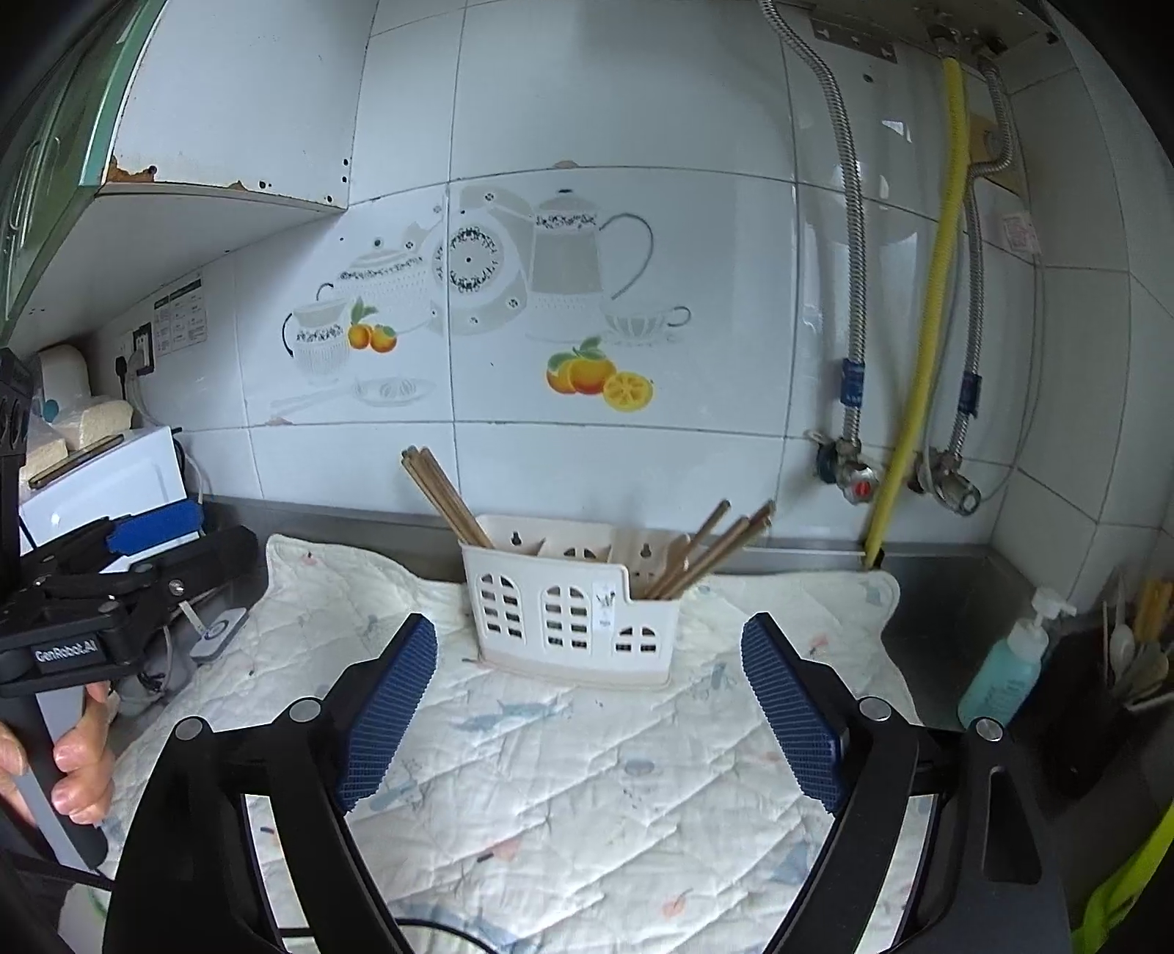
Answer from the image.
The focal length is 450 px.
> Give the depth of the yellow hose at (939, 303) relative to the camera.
27.0 cm
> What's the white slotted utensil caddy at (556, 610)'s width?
18.6 cm
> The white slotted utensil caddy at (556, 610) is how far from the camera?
38.0 cm
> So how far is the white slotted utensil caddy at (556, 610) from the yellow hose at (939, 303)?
43.4 cm
